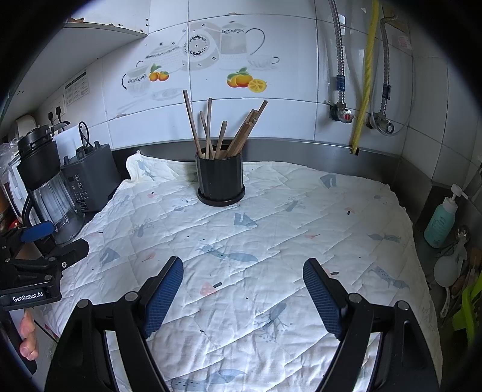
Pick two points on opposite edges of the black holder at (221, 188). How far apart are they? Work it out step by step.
Physical size ≈ 9.9 cm
Opposite edges: (198, 180), (242, 178)
Size in the image = √((242 - 198)² + (180 - 178)²) = 44 px
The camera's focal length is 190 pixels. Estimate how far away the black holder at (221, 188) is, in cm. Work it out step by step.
Depth = focal length · physical size / size in the image = 190 · 9.9 / 44 = 42.8 cm
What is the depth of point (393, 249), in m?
0.273
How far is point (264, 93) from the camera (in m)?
0.403
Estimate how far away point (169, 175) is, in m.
0.520
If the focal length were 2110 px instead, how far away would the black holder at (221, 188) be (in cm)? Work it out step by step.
Depth = focal length · physical size / size in the image = 2110 · 9.9 / 44 = 474.8 cm
